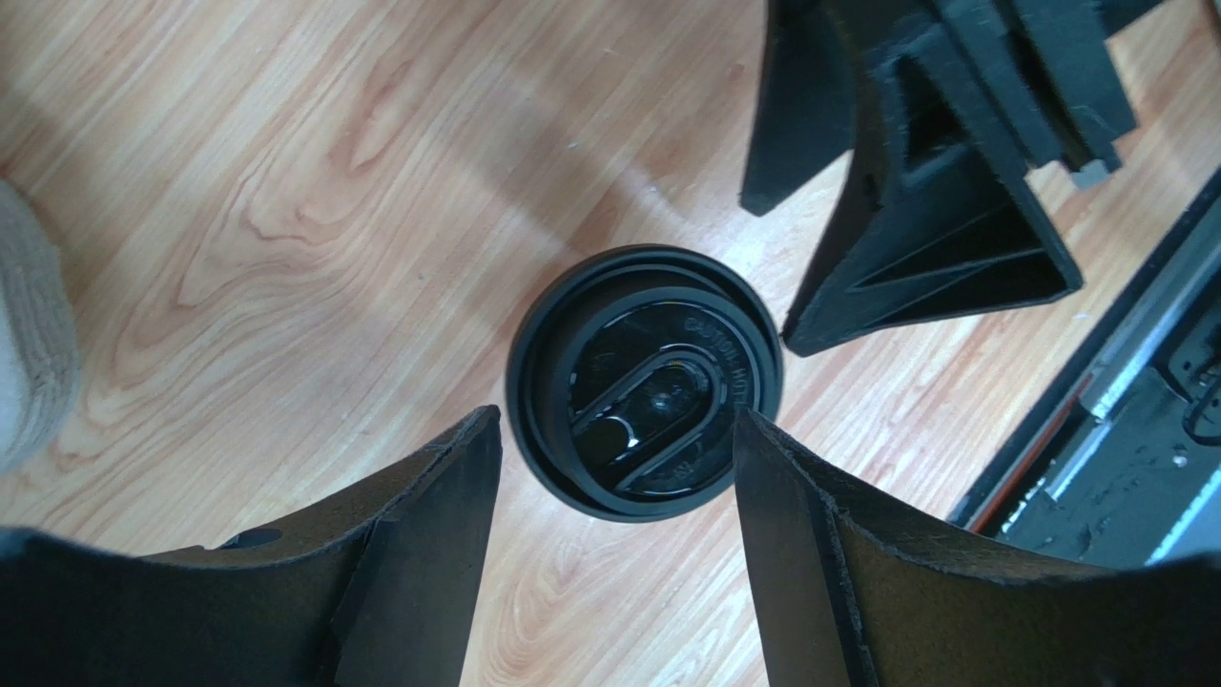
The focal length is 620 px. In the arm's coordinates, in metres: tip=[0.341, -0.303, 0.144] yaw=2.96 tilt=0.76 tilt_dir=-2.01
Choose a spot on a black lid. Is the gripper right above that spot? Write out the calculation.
Black lid: at (646, 344)
Spot straight below the gripper: (594, 403)
Error right in the image ≈ 0.015 m
Error up in the image ≈ 0.017 m
Image right, in the arm's axes = (cos(yaw), sin(yaw)) = (cos(2.96), sin(2.96)) = (-0.984, 0.181)
Image up, in the arm's axes = (-sin(yaw), cos(yaw)) = (-0.181, -0.984)
Move = error right × image right + error up × image up = 0.015 × (-0.984, 0.181) + 0.017 × (-0.181, -0.984) = (-0.018, -0.014) m
New position = tip + move = (0.341, -0.303) + (-0.018, -0.014) = (0.323, -0.317) m
Length of the move = √((-0.018)² + (-0.014)²) = 0.023 m
Lined up (within 0.02 m)? 0.023 ≥ 0.02, so no
